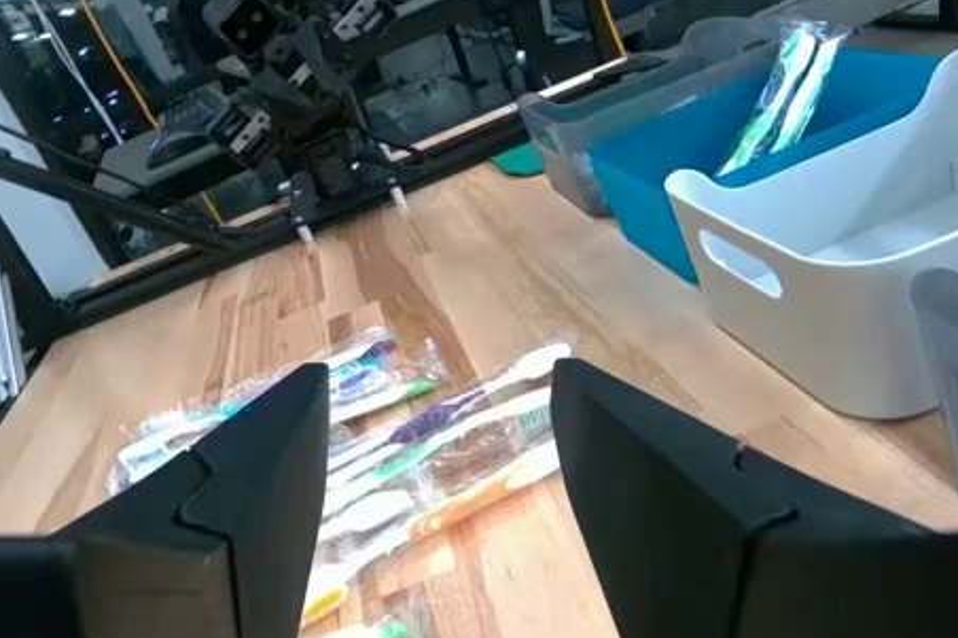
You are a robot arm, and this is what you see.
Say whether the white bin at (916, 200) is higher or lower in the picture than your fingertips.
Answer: higher
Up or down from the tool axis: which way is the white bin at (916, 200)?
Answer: down
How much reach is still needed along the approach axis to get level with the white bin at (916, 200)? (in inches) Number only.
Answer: 10.9
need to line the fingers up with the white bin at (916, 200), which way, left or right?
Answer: right
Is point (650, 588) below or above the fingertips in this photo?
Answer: below
